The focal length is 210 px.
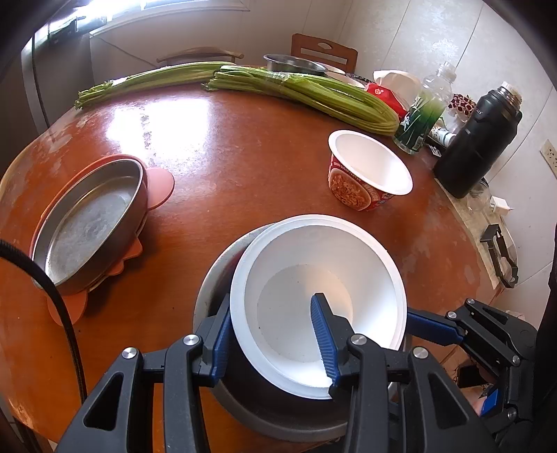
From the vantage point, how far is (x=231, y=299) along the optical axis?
0.311ft

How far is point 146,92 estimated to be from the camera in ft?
1.051

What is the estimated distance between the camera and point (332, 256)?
14.3cm

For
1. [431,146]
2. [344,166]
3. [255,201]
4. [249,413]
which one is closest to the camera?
[249,413]

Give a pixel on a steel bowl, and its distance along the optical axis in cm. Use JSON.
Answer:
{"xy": [216, 279], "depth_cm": 11.8}

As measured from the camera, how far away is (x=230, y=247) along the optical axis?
13.0 centimetres

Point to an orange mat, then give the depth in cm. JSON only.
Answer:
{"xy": [160, 181], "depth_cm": 15.6}

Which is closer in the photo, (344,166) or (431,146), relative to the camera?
(344,166)

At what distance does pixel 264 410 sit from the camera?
0.088m

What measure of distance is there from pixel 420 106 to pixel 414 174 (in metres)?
0.143

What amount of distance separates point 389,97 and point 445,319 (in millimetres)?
474

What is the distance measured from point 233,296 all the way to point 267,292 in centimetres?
4.6

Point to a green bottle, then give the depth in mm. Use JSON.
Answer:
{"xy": [421, 118], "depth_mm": 289}

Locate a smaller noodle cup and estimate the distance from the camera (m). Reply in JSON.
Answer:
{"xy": [369, 167], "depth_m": 0.256}

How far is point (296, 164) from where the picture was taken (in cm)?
25.4

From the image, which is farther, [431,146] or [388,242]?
[431,146]

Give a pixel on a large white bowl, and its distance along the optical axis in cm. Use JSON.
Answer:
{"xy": [313, 265], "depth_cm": 14.8}

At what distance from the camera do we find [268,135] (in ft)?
0.910

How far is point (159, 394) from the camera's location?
0.107 meters

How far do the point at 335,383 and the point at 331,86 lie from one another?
45.6 cm

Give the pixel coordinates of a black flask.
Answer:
(477, 139)

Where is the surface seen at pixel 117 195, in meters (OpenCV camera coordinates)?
(-0.147, -0.045, 0.154)

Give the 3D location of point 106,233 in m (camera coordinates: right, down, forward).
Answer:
(-0.136, -0.008, 0.130)
